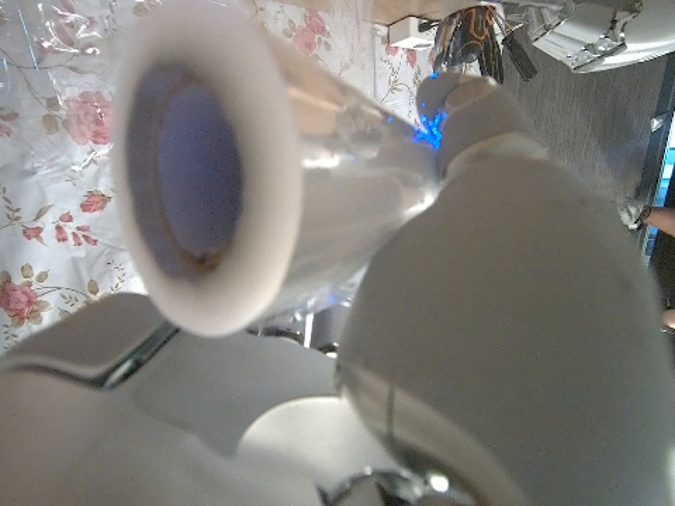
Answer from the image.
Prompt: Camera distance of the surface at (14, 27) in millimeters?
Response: 439 mm.

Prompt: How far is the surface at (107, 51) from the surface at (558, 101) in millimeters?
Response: 1607 mm.

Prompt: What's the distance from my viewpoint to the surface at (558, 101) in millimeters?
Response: 1402 mm.

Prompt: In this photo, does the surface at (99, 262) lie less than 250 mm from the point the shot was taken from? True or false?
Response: False.

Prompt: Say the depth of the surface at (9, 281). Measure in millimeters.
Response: 482 mm.

